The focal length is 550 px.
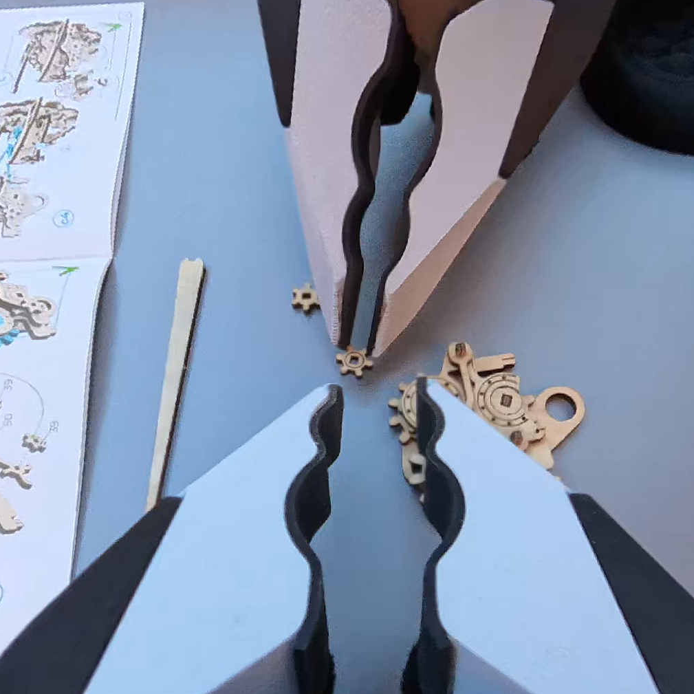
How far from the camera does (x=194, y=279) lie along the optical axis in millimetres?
216

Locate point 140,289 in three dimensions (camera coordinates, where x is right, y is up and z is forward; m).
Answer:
(-0.076, 0.017, 0.219)

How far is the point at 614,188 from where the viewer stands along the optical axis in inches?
9.19

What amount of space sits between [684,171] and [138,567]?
25.3cm

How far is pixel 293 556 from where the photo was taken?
79 millimetres

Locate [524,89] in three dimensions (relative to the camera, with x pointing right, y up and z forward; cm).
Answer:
(4.7, 6.4, 15.5)

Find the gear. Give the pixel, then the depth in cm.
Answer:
(354, 362), 18.8 cm

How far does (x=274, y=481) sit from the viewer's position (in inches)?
3.81

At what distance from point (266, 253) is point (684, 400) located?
161 millimetres

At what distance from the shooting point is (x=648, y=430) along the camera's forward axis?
0.18 meters

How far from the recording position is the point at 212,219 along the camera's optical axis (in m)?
0.23

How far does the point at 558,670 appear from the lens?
0.195ft

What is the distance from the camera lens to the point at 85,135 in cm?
26.1
